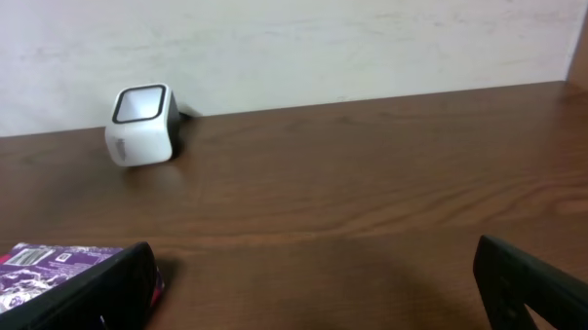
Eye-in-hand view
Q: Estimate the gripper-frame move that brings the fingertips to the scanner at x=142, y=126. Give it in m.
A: 0.236 m to the left, 0.077 m down, 0.344 m forward.
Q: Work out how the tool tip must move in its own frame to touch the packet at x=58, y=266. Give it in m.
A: 0.192 m to the left, 0.107 m down, 0.109 m forward.
